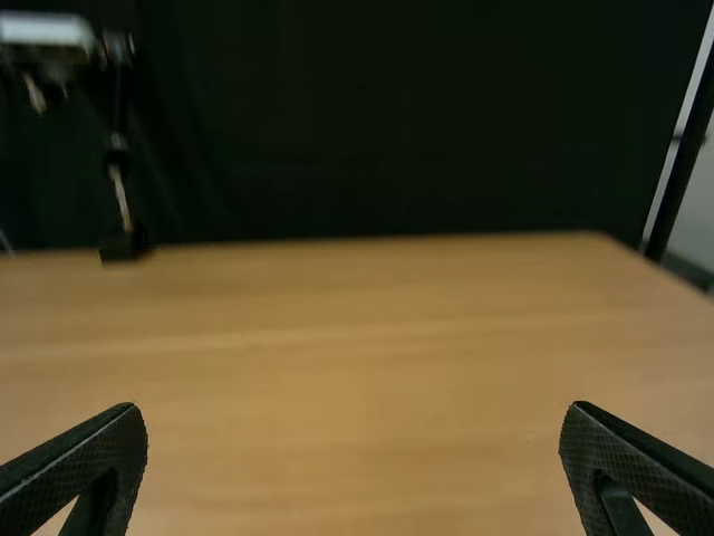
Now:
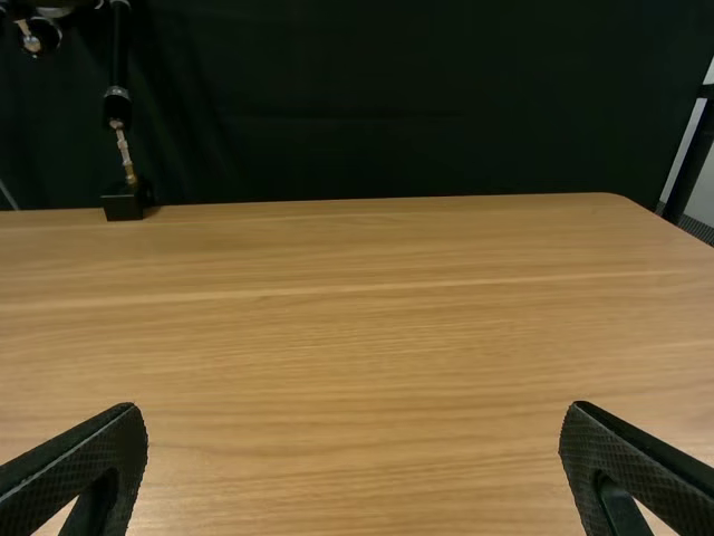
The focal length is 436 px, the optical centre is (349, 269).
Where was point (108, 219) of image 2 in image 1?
[104, 266]
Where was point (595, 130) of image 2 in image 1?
[577, 172]
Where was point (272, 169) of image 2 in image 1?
[266, 213]
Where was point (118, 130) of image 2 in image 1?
[116, 180]
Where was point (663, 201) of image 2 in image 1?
[645, 238]
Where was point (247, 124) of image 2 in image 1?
[241, 171]
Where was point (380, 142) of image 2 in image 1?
[371, 186]
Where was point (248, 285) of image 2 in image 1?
[242, 331]
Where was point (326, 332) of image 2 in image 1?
[320, 378]
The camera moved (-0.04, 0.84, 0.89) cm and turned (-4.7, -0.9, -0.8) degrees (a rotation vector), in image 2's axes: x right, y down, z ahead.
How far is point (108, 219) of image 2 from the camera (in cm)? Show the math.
Same point in image 1: (104, 266)
Lens distortion: small
Without the rotation = (104, 266) rotated by (4.7, 0.9, 0.8) degrees = (112, 227)
Parallax in y = 227 - 219 = 8 px, too small to triangulate
Depth by eye ≈ 56.0 cm
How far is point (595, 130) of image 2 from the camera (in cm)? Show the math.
Same point in image 1: (577, 172)
Lens distortion: small
Without the rotation = (577, 172) rotated by (4.7, 0.9, 0.8) degrees = (593, 136)
Parallax in y = 136 - 130 = 6 px, too small to triangulate
Depth by eye ≈ 70.7 cm
